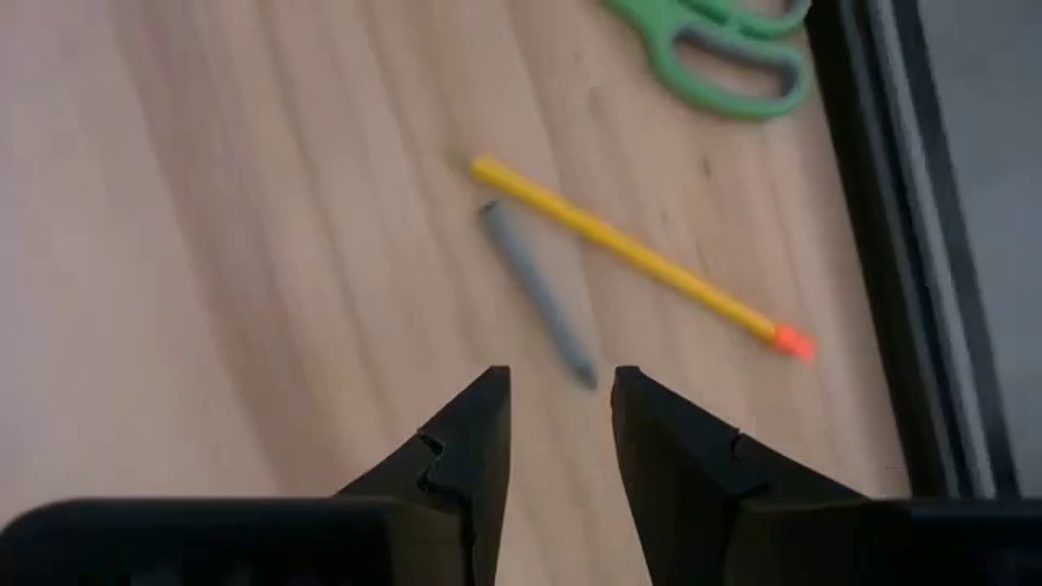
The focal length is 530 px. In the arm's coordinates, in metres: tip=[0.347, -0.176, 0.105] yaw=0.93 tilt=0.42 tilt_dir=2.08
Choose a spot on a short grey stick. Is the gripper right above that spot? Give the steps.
Short grey stick: at (539, 292)
Going straight down, the gripper lands at: (494, 347)
Offset right in the picture ≈ 0.018 m
Offset up in the picture ≈ 0.022 m
Picture right, in the arm's axes = (cos(yaw), sin(yaw)) = (cos(0.93), sin(0.93)) = (0.598, 0.802)
Picture up, in the arm's axes = (-sin(yaw), cos(yaw)) = (-0.802, 0.598)
Move = offset right × picture right + offset up × picture up = 0.018 × (0.598, 0.802) + 0.022 × (-0.802, 0.598) = (-0.007, 0.028) m
Goal = tip + move = (0.347, -0.176) + (-0.007, 0.028) = (0.340, -0.148) m
Distance to move = √((-0.007)² + 0.028²) = 0.029 m
Lined up (within 0.02 m)? 0.029 ≥ 0.02, so no
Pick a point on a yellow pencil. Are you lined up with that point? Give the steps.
Yellow pencil: at (635, 259)
Going straight down, the gripper lands at: (494, 347)
Offset right in the picture ≈ 0.059 m
Offset up in the picture ≈ 0.036 m
Picture right, in the arm's axes = (cos(yaw), sin(yaw)) = (cos(0.93), sin(0.93)) = (0.598, 0.802)
Picture up, in the arm's axes = (-sin(yaw), cos(yaw)) = (-0.802, 0.598)
Move = offset right × picture right + offset up × picture up = 0.059 × (0.598, 0.802) + 0.036 × (-0.802, 0.598) = (0.006, 0.069) m
Goal = tip + move = (0.347, -0.176) + (0.006, 0.069) = (0.353, -0.107) m
Distance to move = √(0.006² + 0.069²) = 0.069 m
Lined up (within 0.02 m)? 0.069 ≥ 0.02, so no
